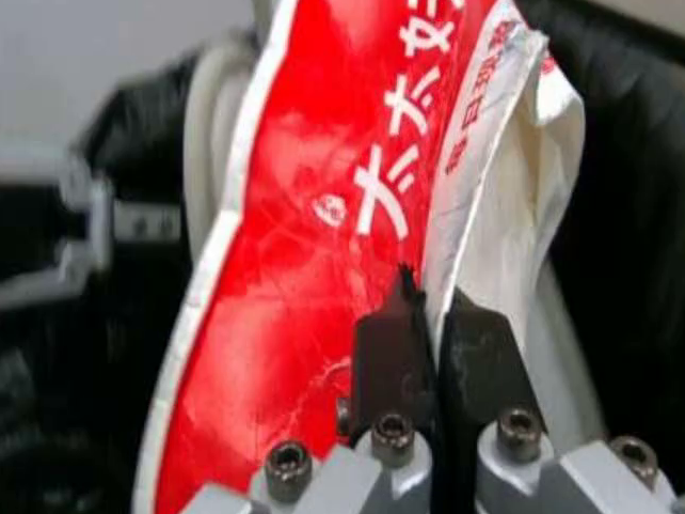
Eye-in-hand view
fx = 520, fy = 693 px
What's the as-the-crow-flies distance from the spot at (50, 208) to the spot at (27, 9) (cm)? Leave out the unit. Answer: 64.9
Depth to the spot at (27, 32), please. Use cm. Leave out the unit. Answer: 72.4
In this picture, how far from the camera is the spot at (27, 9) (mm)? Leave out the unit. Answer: 715
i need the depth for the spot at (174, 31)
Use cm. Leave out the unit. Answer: 86.3
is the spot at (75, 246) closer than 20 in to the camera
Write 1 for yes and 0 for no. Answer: 1
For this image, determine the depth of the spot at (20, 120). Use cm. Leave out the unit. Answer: 75.3
